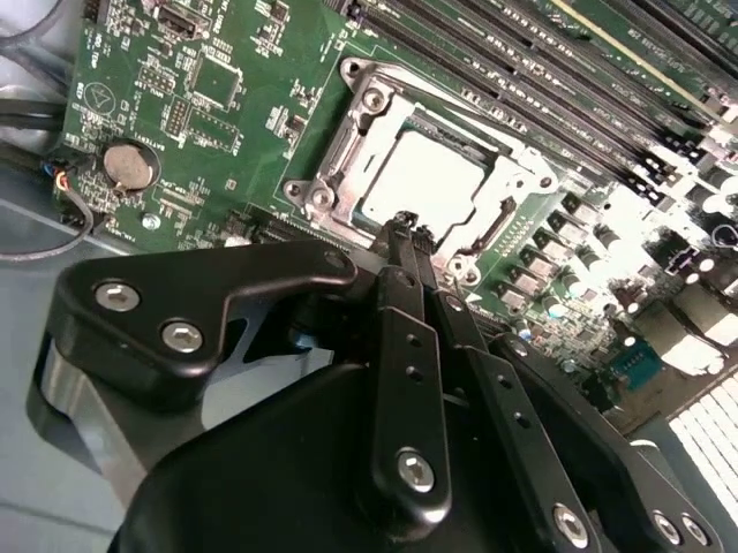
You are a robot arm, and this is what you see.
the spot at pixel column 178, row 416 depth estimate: 2.8 in
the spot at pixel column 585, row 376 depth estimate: 10.1 in
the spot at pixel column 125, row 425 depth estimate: 2.6 in
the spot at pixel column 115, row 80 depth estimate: 7.0 in
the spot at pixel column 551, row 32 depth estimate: 6.5 in
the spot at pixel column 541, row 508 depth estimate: 2.6 in
